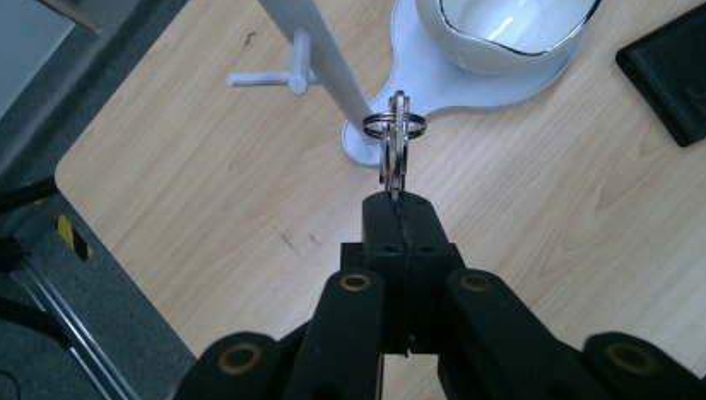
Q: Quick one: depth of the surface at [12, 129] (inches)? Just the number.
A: 50.6
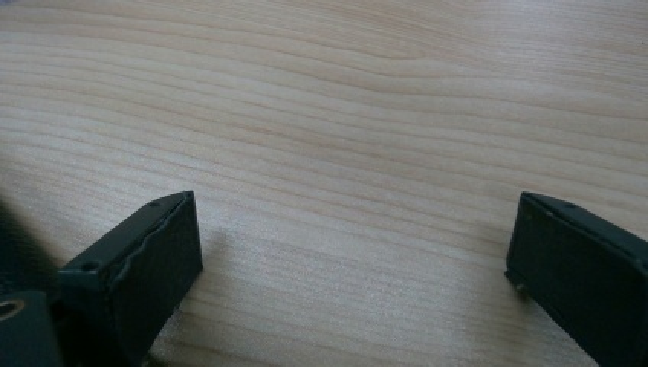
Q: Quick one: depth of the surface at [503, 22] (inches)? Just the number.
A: 5.6
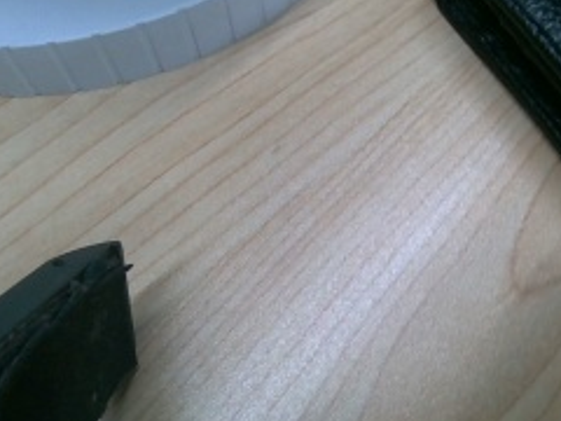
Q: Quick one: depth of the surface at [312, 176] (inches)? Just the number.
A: 4.4
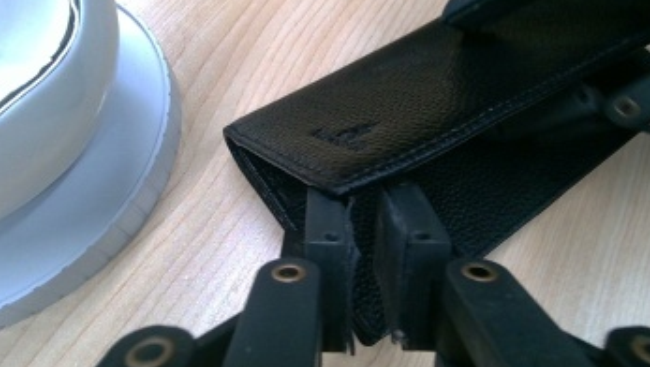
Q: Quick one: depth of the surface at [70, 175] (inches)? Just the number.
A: 6.0
